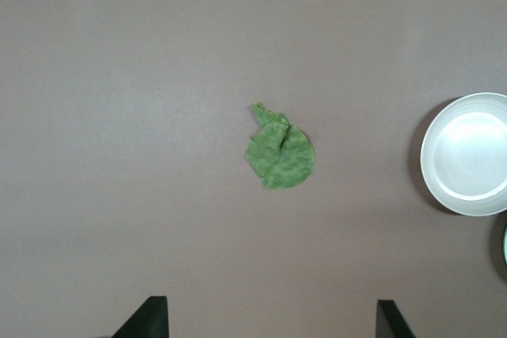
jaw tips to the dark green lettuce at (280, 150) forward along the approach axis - 16.7 inches.
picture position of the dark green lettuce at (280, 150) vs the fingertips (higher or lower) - Higher.
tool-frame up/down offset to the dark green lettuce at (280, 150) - Up 3.1 inches.
